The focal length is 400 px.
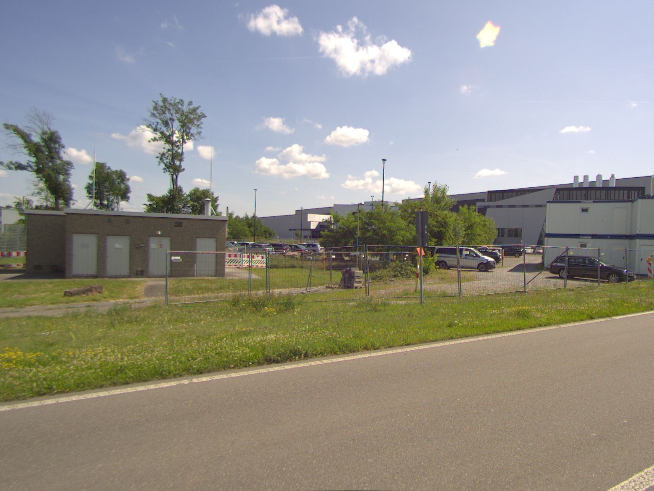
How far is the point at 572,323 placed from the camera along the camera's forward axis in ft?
26.2

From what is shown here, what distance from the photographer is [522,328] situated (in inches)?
291

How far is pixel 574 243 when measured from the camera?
106 ft

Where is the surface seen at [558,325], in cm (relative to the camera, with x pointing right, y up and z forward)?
(456, -152, 764)

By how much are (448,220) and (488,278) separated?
15.4 meters

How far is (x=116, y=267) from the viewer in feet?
71.2

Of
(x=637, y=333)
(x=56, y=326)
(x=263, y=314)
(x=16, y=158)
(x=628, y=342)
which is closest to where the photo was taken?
(x=628, y=342)

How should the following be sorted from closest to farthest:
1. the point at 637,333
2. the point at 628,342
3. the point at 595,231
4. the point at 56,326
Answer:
the point at 628,342 → the point at 637,333 → the point at 56,326 → the point at 595,231

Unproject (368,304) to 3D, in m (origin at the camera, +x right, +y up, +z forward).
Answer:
(1.18, -1.60, 11.28)

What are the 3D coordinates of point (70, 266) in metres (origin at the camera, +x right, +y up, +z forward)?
(-12.72, -1.04, 20.98)

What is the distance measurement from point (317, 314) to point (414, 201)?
30.8 m

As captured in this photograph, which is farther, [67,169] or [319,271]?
[67,169]

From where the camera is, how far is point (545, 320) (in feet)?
26.6

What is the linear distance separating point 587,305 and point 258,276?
16.4 metres

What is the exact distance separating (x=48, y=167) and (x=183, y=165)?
60.1 ft

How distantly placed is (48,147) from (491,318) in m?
70.7

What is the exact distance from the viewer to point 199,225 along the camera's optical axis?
22950mm

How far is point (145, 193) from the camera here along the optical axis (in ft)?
237

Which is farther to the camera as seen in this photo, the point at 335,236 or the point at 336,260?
the point at 335,236

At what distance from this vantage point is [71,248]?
20940mm

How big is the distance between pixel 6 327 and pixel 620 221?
122 ft

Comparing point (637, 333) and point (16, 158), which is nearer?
point (637, 333)

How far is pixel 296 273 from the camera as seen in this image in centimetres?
2493
